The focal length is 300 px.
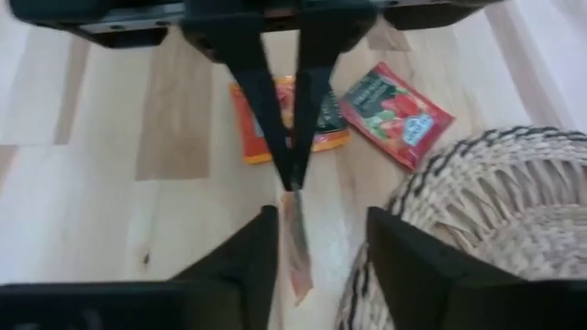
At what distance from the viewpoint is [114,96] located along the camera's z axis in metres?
0.21

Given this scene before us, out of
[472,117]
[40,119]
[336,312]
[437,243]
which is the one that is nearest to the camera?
[437,243]

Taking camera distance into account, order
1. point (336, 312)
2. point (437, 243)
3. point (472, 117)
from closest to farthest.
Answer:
point (437, 243) → point (336, 312) → point (472, 117)

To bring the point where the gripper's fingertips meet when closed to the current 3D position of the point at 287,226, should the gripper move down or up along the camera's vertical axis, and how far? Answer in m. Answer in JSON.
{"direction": "down", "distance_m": 0.019}

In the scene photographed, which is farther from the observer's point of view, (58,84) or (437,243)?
(58,84)

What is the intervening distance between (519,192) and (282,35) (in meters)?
0.22

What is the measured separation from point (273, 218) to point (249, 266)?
1.22 inches

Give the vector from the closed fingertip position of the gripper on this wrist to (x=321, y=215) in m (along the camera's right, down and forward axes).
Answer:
(0.007, 0.014, 0.086)

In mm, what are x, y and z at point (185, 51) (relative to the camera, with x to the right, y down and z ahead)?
(-85, -90, 231)

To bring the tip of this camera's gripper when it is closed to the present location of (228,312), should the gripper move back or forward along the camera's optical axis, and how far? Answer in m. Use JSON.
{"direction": "back", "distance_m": 0.058}

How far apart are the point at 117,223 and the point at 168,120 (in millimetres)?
75

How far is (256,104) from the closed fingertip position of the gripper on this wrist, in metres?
0.05

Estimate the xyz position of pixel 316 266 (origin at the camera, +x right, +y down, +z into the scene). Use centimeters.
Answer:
(1.4, 6.1, 18.2)

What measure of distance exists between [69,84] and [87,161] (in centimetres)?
6.4

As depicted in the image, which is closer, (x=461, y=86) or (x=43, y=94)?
(x=43, y=94)

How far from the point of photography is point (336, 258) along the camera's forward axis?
186mm

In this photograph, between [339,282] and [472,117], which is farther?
[472,117]

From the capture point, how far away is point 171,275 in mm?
170

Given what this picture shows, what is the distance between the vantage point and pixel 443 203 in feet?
0.67

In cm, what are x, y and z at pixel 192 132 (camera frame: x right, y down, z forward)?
(-7.1, -2.4, 20.6)

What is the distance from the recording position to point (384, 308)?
0.566 feet

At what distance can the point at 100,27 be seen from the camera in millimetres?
122

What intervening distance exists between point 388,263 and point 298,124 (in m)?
0.07

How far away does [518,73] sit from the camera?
269 mm

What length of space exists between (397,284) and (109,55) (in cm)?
24.7

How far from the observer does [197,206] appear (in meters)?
0.19

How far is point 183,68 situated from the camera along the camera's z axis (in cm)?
22.5
